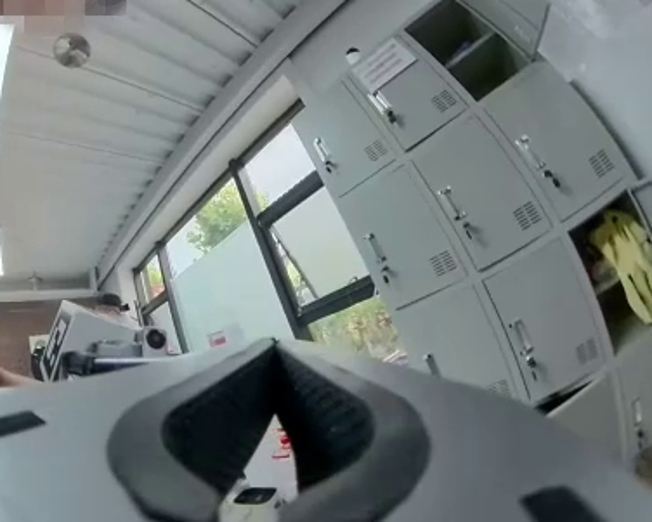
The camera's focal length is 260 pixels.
I want to know how far the spot at pixel column 162, row 375 is from the camera. Answer in cm.
7 centimeters
Compare the spot at pixel column 243, row 290 with the spot at pixel column 314, row 250: which one is closer to the camera?
The spot at pixel column 314, row 250
The spot at pixel column 99, row 115 is how far from the camera? Answer in cm.
134 centimeters
what is distance of the spot at pixel column 231, row 137 to the camera
Answer in cm.
197 centimeters
Of the spot at pixel column 181, row 337 and the spot at pixel column 177, row 156, which sits deeper in the scene?
The spot at pixel column 181, row 337
Give the 3D distance separating the spot at pixel column 99, row 115 and the spot at pixel column 231, row 137. Answer in cm.
111 centimeters
